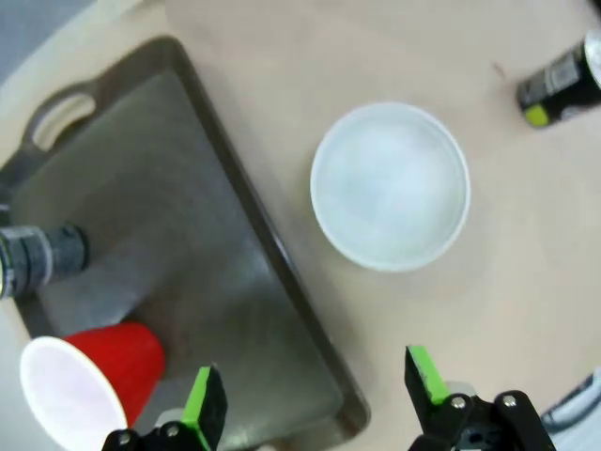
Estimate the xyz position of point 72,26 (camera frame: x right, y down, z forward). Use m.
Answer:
(-0.233, -0.217, 0.257)

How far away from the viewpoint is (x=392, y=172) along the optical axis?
0.265 metres

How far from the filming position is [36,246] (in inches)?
8.37

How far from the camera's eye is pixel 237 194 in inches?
10.37

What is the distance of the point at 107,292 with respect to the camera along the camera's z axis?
0.876 ft

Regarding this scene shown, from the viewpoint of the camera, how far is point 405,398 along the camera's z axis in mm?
286

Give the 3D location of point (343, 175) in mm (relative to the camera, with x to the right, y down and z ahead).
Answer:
(39, -45, 262)

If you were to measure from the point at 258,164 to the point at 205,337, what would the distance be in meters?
0.150

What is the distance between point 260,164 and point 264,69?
8.5cm

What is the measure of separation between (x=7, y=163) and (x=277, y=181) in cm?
27.8

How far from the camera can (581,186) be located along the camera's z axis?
0.952ft

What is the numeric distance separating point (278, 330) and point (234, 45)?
248mm

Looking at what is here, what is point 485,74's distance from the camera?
280 millimetres

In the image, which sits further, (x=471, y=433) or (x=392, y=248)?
(x=392, y=248)

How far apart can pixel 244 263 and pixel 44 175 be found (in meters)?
0.213

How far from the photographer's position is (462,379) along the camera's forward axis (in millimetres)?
289

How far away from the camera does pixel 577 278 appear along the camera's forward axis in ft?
0.965

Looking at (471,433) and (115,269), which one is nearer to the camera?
(471,433)

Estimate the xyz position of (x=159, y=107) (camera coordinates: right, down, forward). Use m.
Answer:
(-0.113, -0.105, 0.257)

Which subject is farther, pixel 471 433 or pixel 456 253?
pixel 456 253

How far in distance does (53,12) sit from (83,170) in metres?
0.211
